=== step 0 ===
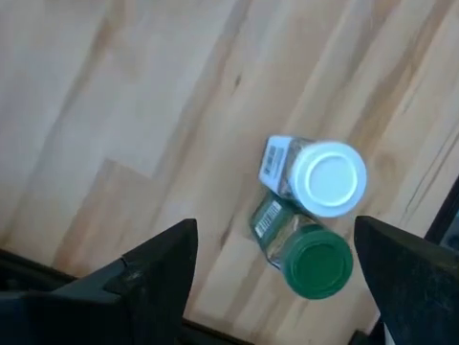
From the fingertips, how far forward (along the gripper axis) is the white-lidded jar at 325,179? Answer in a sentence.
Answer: Moving straight along its axis, the tool tip reaches the level of the white-lidded jar at 325,179 after 7.5 centimeters.
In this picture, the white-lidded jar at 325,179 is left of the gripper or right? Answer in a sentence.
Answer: In this image, the white-lidded jar at 325,179 sits on the gripper's right.
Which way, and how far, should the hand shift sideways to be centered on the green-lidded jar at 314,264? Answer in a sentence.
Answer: The left/right displacement of the green-lidded jar at 314,264 relative to the tool tip is 3.2 centimeters right.
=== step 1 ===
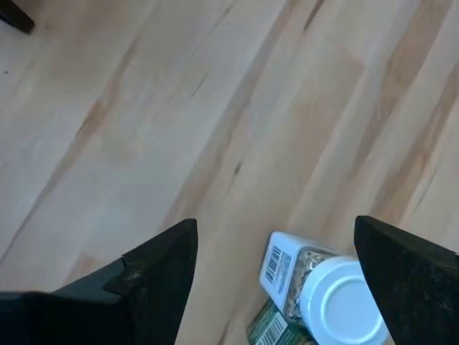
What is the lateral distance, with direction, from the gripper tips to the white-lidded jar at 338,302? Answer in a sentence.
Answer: The side offset from the fingertips to the white-lidded jar at 338,302 works out to 3.4 centimeters right.
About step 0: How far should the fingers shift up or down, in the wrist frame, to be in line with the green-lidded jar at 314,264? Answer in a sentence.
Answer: The gripper's vertical error to the green-lidded jar at 314,264, expressed in its own frame, is 6.1 centimeters down.
